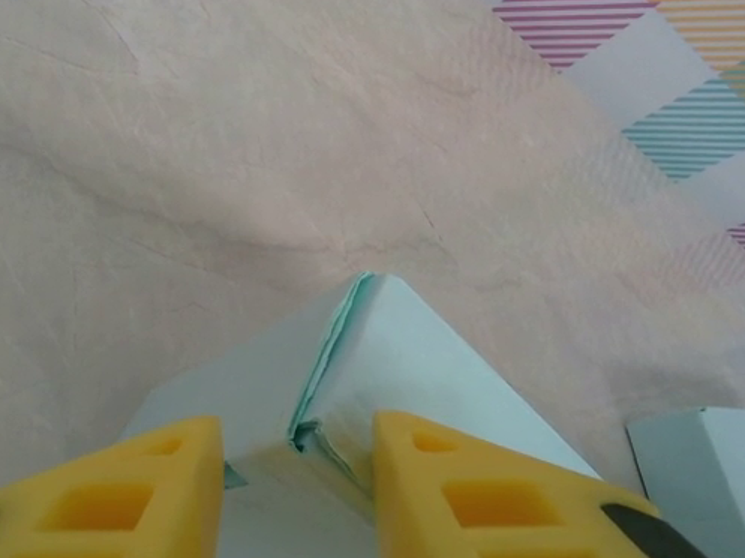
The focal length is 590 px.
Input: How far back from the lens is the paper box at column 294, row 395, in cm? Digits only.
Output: 10
